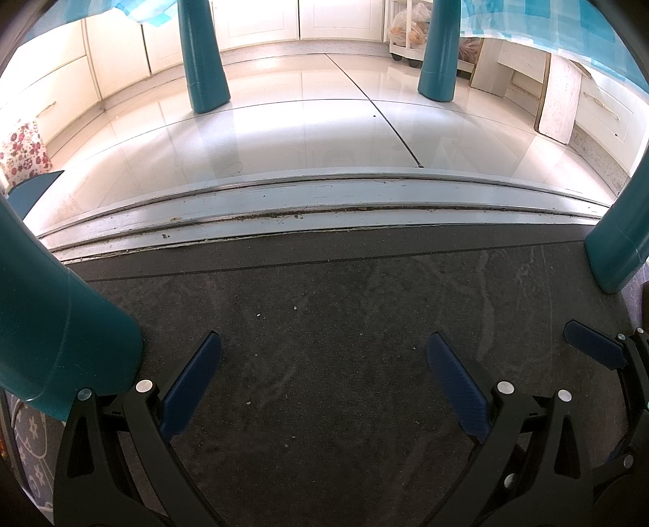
Seen from the camera, the surface at (x=217, y=218) lies at a depth of 15.9 centimetres.
The depth of the surface at (x=166, y=114) is 34.4 centimetres.
The segment joining the surface at (x=127, y=337) and the surface at (x=166, y=114) has a length of 45.5 centimetres.
The surface at (x=127, y=337) sits 9.1 centimetres from the camera.
The surface at (x=128, y=145) is at a depth of 27.7 centimetres.
In this photo, of the surface at (x=132, y=287) and the surface at (x=359, y=407), the more distant one is the surface at (x=132, y=287).
